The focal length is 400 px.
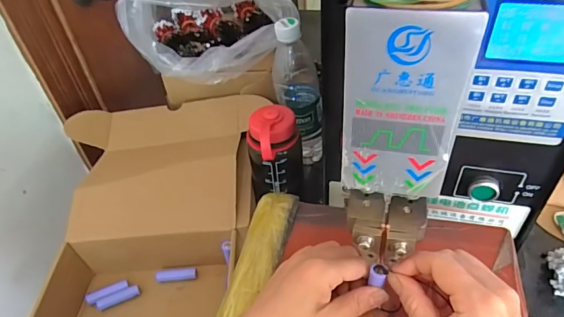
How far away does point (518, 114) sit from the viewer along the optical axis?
35.1cm

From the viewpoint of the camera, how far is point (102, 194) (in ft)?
1.696

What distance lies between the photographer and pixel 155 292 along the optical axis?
0.508 metres

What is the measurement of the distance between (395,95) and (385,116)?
0.016 m

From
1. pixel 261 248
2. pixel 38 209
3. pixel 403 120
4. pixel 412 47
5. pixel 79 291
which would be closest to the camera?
pixel 412 47

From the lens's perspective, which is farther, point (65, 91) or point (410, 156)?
point (65, 91)

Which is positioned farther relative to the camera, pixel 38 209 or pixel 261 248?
pixel 38 209

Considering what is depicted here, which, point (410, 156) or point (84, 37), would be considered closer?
point (410, 156)

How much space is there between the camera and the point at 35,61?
597mm

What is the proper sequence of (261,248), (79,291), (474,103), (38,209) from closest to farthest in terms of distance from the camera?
(474,103) → (261,248) → (79,291) → (38,209)

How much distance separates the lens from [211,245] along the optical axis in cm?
56.2

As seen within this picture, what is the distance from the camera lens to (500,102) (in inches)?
13.65

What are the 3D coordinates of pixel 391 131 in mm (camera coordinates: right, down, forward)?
(68, -16, 247)

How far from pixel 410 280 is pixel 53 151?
23.12 inches

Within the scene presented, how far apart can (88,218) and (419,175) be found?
0.421m

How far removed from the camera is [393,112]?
0.237 m

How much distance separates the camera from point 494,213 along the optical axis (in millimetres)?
439

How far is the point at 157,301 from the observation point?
498 mm

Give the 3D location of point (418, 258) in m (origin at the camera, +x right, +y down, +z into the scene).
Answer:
(0.099, 0.073, 0.287)

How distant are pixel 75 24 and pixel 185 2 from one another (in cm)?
21.4

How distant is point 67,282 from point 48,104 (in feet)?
0.966

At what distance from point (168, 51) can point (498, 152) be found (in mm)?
433

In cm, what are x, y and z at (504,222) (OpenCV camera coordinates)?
(25.0, 7.2, 44.0)
